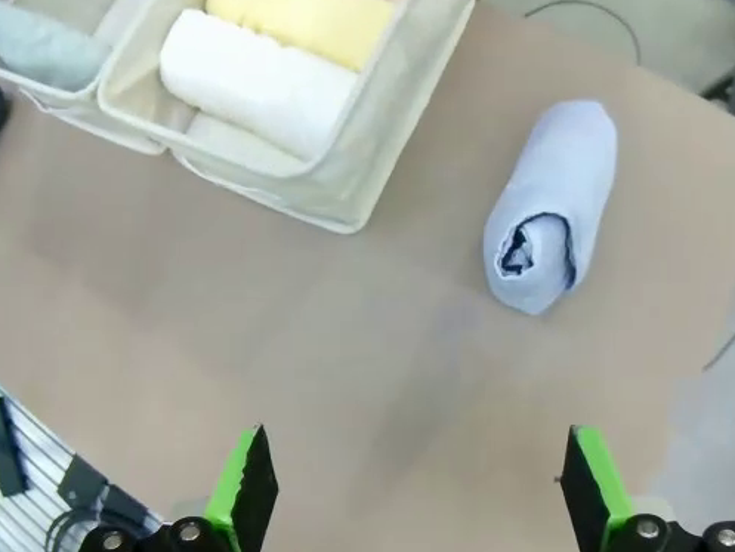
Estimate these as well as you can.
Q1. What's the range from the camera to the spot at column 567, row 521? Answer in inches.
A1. approximately 16.1 inches

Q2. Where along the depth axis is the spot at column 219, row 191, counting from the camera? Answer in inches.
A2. approximately 19.8 inches

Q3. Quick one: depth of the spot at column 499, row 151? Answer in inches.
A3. approximately 18.2 inches

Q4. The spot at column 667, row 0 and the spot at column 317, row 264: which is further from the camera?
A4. the spot at column 667, row 0

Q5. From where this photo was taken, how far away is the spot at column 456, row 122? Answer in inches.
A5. approximately 18.6 inches

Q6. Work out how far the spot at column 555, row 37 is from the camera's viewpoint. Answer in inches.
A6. approximately 18.4 inches

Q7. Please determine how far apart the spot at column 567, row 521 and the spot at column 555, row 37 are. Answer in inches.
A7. approximately 17.8 inches

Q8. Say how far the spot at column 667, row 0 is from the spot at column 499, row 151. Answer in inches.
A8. approximately 56.3 inches

